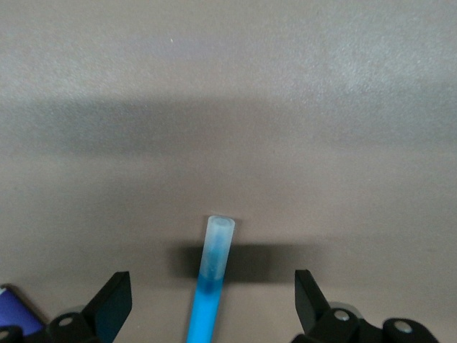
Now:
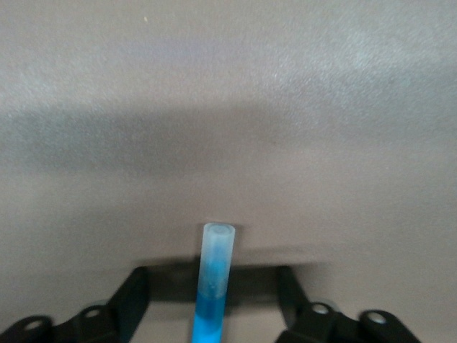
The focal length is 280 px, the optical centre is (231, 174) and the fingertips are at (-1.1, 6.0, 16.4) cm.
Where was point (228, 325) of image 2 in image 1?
[226, 297]
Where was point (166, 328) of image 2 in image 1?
[170, 296]
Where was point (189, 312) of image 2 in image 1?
[191, 285]
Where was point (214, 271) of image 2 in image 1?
[215, 257]
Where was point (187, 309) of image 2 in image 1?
[190, 283]
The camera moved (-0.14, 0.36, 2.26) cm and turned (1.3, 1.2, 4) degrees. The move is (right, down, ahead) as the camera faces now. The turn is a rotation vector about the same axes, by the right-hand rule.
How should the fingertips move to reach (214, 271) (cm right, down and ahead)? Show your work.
In image 1: (215, 257)
Lens distortion: small
Without the rotation = (215, 257) rotated by (-1.3, -1.2, -4) degrees = (215, 265)
Parallax in y = 265 - 271 = -6 px, too small to triangulate
Depth ~ 12.9 cm
Right of the camera = (x - centre x) * depth / focal length = (214 - 231) * 12.9 / 280 = -0.8 cm
Down from the camera = (y - centre y) * depth / focal length = (271 - 174) * 12.9 / 280 = 4.5 cm
Offset = (right, down, depth) - fingertips = (-0.8, 4.5, 12.9) - (-1.1, 6.0, 16.4) = (0.3, -1.5, -3.5) cm
Between the fingers? no
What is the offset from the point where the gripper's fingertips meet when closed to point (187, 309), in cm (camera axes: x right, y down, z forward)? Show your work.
In image 1: (190, 283)
Lens distortion: small, but the shift is too small to rely on once the turn is undone
Depth ~ 14.8 cm
Right of the camera = (x - centre x) * depth / focal length = (187 - 231) * 14.8 / 280 = -2.3 cm
Down from the camera = (y - centre y) * depth / focal length = (309 - 174) * 14.8 / 280 = 7.1 cm
Offset = (right, down, depth) - fingertips = (-2.3, 7.1, 14.8) - (-1.1, 6.0, 16.4) = (-1.2, 1.1, -1.6) cm
Between the fingers? maybe
